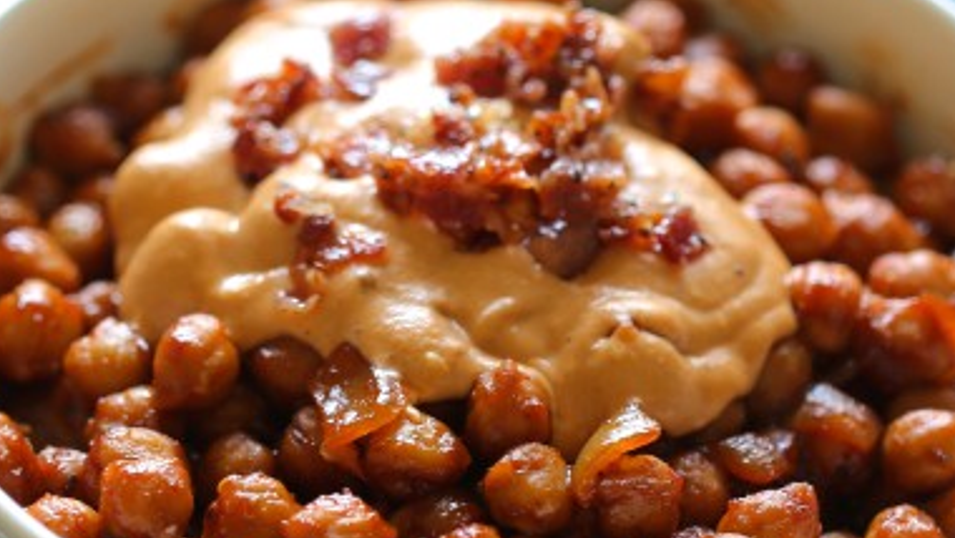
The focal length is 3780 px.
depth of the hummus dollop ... 44.3 cm.
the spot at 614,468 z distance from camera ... 42.8 cm.
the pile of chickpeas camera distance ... 43.4 cm.
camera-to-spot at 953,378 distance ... 45.2 cm.
